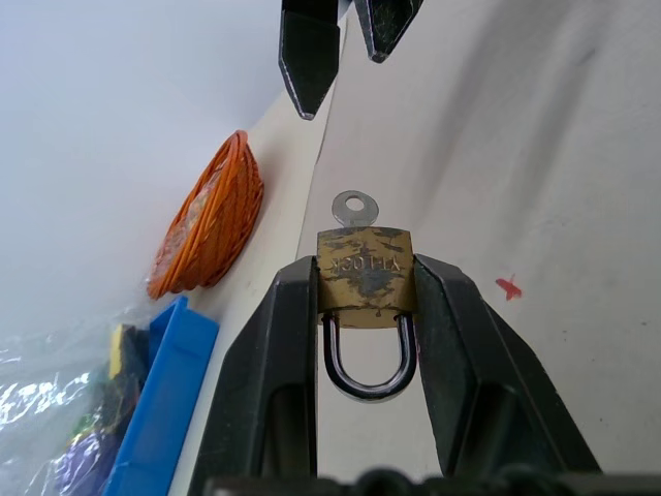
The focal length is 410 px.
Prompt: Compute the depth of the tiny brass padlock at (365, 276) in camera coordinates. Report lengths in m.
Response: Around 0.09 m.

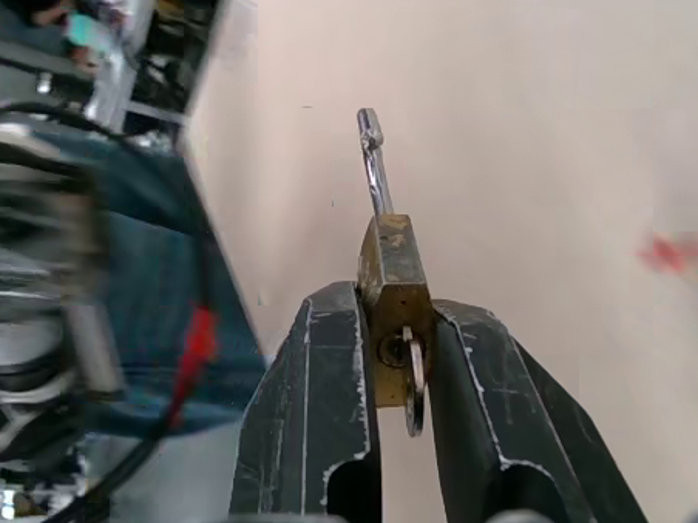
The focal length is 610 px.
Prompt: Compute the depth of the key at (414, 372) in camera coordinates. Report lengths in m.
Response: Around 0.09 m.

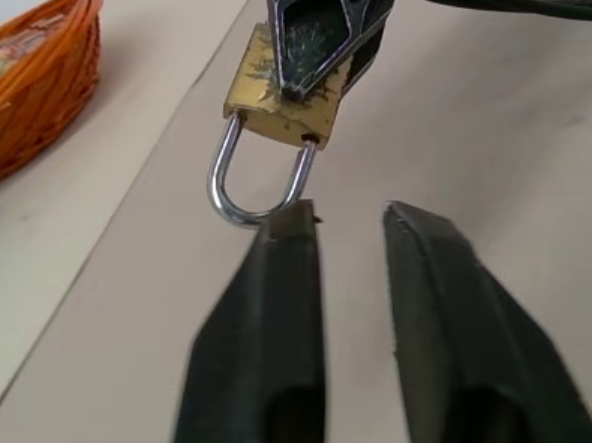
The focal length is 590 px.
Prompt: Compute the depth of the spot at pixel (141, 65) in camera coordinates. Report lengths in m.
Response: Around 0.53 m.

